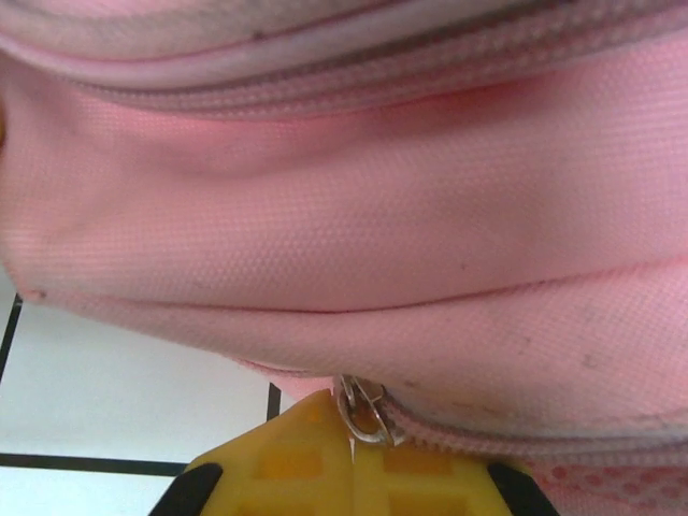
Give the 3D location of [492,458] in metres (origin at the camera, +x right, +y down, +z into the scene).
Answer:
(0.022, 0.029, 0.063)

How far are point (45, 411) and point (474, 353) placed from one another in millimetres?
147

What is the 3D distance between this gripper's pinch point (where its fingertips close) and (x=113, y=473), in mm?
88

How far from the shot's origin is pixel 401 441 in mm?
70

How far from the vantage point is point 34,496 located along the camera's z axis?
0.13m

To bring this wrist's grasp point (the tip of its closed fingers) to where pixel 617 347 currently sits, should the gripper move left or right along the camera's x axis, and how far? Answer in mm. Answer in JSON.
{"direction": "right", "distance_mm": 35}

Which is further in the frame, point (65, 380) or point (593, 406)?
point (65, 380)

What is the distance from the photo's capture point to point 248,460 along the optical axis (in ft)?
0.21

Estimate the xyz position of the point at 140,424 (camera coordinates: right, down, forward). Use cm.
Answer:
(-6.5, 5.1, 13.4)

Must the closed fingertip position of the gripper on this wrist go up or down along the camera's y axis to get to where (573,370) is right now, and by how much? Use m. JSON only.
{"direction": "up", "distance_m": 0.020}

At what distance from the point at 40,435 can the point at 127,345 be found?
1.52 inches

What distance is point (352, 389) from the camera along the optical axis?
0.237 ft

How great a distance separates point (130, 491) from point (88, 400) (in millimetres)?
33

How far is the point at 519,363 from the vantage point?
0.189 feet

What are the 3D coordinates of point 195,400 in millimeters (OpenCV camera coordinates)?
(-47, 44, 135)

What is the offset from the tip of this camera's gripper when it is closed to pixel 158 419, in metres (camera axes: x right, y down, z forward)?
(-0.061, 0.016, 0.041)

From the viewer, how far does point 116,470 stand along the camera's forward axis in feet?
0.43

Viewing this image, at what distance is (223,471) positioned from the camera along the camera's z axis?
2.44 inches

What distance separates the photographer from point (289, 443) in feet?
0.23

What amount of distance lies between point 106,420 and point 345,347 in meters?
0.11

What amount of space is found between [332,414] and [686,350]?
2.18 inches

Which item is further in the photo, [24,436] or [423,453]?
[24,436]

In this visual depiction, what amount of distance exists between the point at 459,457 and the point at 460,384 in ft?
0.05

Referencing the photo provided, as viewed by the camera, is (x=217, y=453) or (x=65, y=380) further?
(x=65, y=380)

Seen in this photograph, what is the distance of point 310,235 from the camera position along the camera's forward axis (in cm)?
5.9
